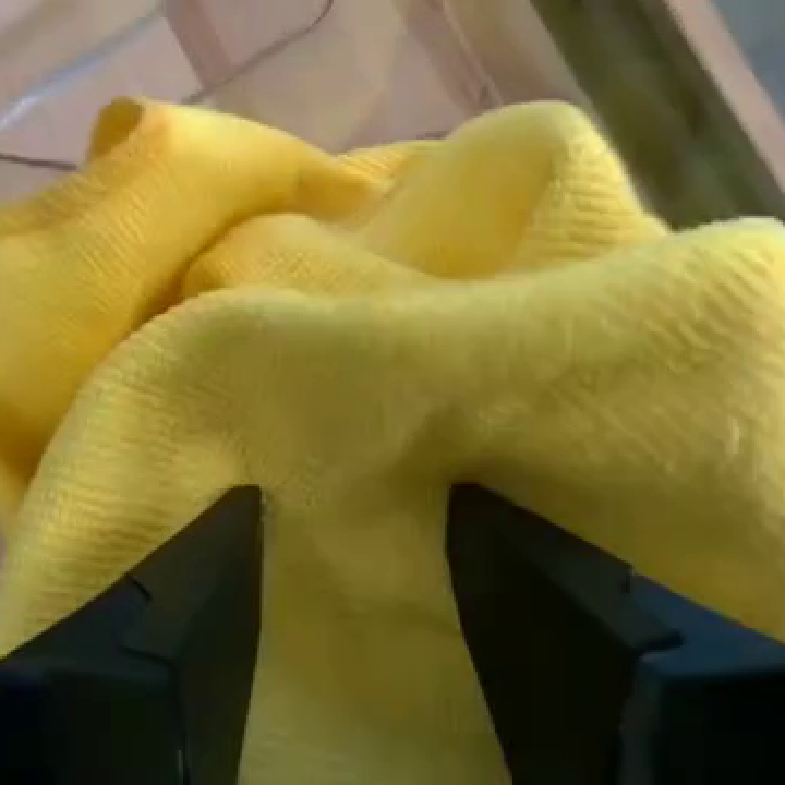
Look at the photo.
Where does the yellow towel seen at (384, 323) sit relative to the end effector, in its frame, along all three axes, in centimeters? -> right by 0.1 centimetres, then up by 3.2 centimetres, then back by 0.5 centimetres
